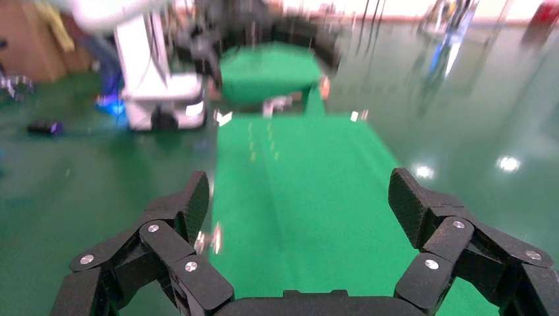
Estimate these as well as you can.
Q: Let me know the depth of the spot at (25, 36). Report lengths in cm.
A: around 220.7 centimeters
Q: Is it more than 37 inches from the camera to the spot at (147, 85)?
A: yes
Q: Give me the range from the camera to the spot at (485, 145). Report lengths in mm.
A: around 1898 millimeters
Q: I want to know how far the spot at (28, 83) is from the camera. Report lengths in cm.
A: around 232.2 centimeters
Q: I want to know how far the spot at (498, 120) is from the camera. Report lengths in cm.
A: around 215.6 centimeters
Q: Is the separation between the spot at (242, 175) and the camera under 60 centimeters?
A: no
